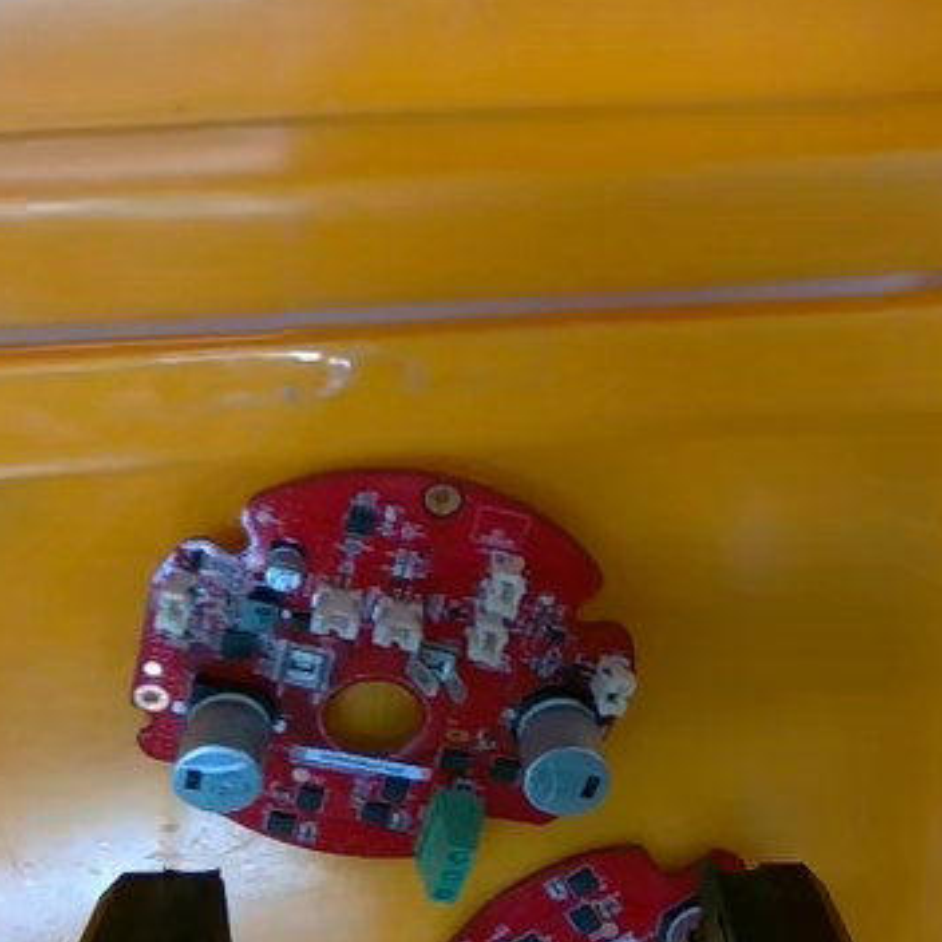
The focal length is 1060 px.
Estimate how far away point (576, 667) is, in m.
0.202
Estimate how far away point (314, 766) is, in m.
0.208
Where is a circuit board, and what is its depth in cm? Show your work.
Pixel: (472, 606)
Edges: (137, 663), (632, 663)
Apparent span = 632 - 137 = 495 px
Physical span: about 9.4 cm
Depth = focal length * physical span / apparent span = 1060 * 9.4 / 495 = 20.1 cm
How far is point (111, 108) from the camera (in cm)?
17.4
